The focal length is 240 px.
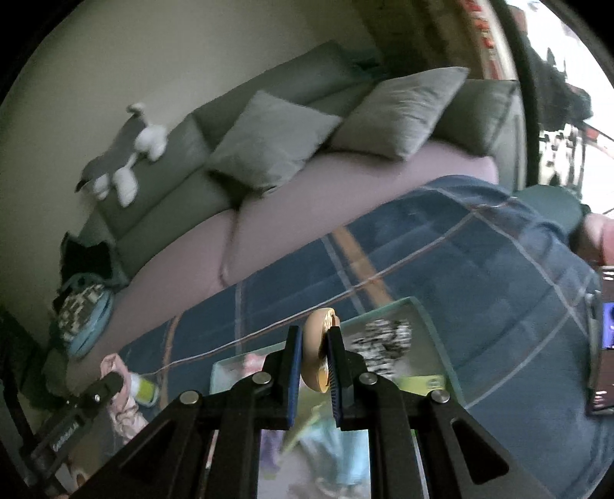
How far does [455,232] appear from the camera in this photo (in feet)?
0.996

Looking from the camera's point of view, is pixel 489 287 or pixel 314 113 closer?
pixel 489 287

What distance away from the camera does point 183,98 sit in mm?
824

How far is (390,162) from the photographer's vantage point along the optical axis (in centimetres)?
53.4

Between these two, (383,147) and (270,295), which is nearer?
(270,295)

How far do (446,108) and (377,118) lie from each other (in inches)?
8.42

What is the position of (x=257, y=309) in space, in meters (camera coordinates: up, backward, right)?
(-0.066, -0.398, -0.093)

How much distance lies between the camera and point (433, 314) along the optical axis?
0.821 ft

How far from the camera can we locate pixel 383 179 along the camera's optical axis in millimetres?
509

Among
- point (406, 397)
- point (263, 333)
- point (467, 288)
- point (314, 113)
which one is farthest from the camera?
point (314, 113)

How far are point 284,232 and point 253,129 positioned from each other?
469 mm

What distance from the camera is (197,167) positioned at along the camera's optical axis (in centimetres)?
92.2

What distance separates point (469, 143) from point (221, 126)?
0.963m

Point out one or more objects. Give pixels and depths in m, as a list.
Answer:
- tan disc [317,346]: 0.109 m

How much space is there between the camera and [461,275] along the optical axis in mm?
259

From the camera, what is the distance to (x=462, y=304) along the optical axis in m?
0.236

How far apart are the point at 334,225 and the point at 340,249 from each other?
9.4cm

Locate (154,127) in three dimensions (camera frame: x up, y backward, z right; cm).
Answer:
(70.4, -80.8, -77.3)
